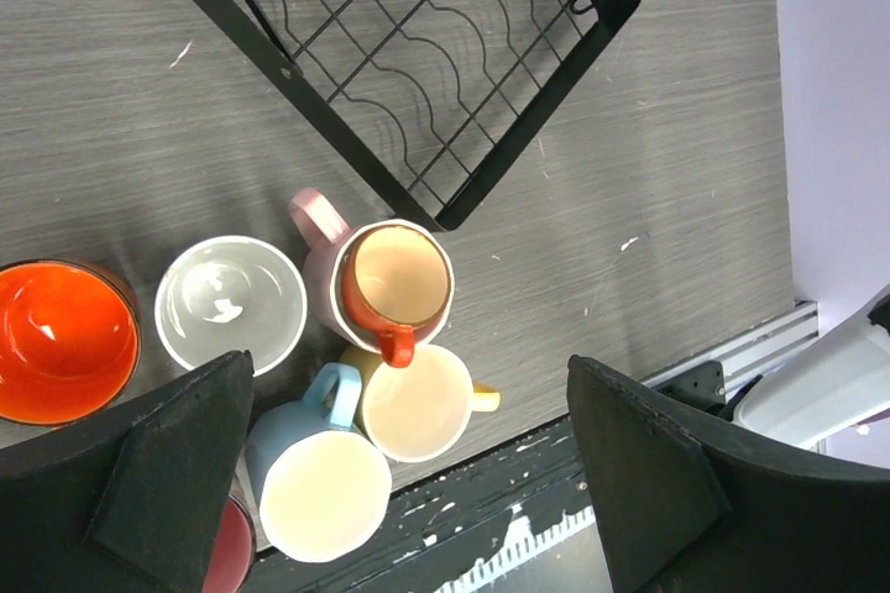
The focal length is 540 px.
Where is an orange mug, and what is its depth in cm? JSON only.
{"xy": [397, 283], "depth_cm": 31.6}
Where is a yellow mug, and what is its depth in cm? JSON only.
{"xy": [423, 398], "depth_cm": 36.2}
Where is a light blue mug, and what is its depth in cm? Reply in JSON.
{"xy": [320, 476], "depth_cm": 32.4}
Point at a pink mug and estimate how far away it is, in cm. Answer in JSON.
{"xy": [324, 229], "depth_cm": 32.0}
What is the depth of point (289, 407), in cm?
38.0
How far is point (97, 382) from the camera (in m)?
0.327
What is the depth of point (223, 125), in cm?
38.1
